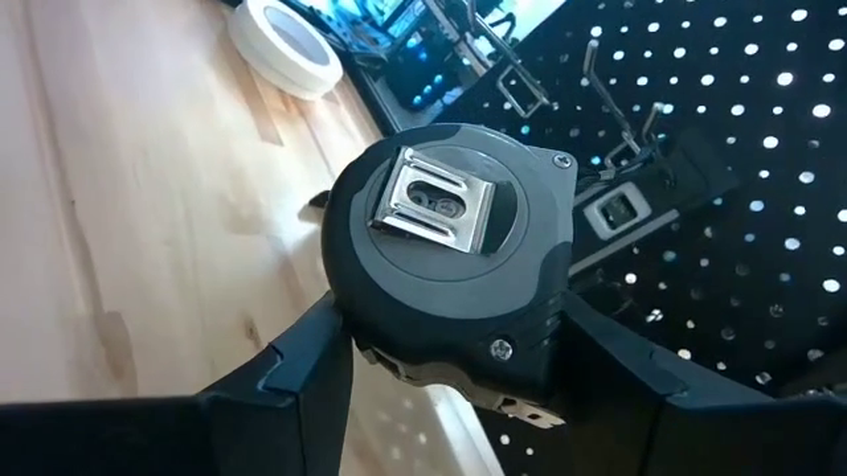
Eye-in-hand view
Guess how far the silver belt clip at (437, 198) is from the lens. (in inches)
It's about 3.7 inches away.
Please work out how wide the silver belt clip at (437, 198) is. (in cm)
I'd estimate 2.3 centimeters.
